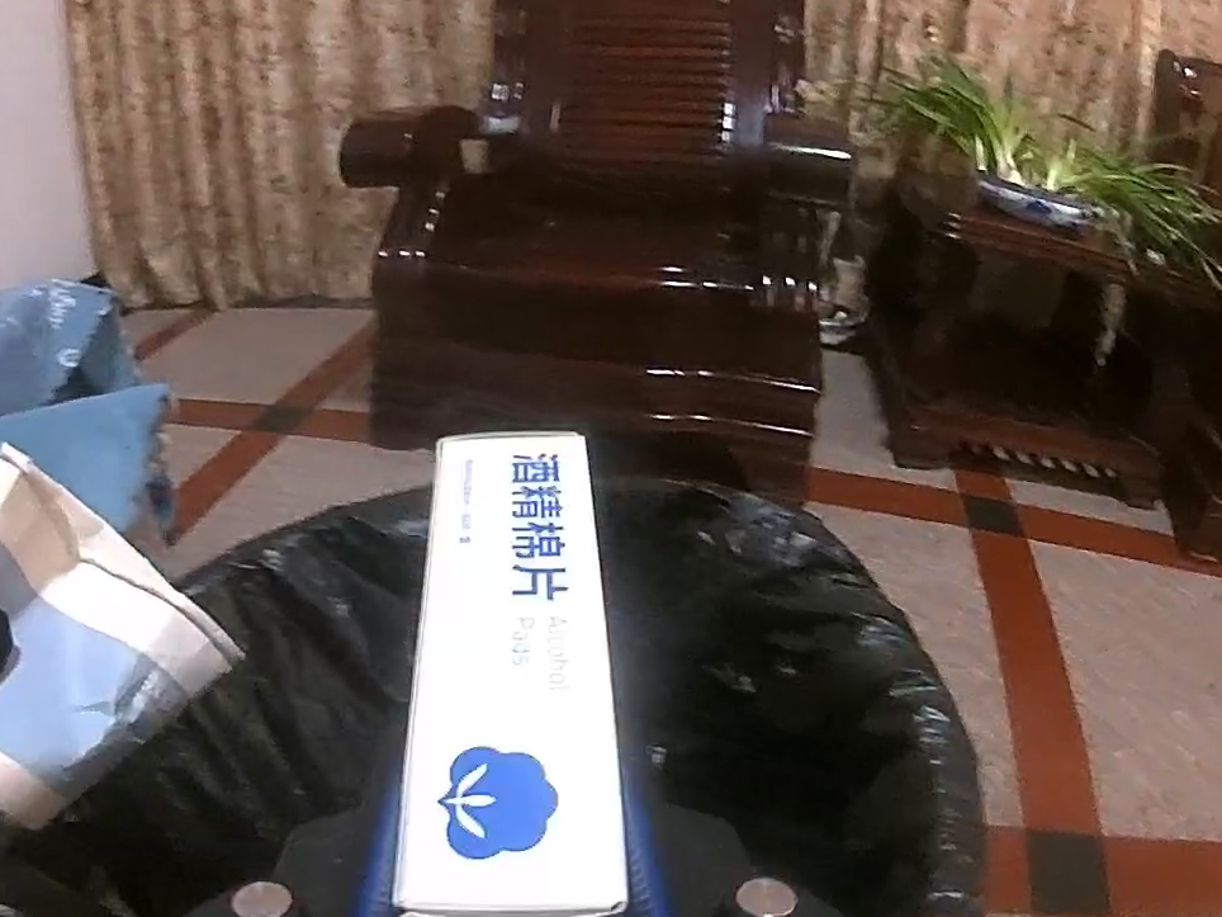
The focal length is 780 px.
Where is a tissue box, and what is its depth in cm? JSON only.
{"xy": [512, 865], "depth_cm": 9.7}
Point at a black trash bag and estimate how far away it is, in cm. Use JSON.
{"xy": [780, 699], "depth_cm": 27.9}
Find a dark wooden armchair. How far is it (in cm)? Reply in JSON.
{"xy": [605, 247], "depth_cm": 134.7}
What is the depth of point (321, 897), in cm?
8.3
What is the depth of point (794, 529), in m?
0.296
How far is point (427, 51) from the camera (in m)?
1.793
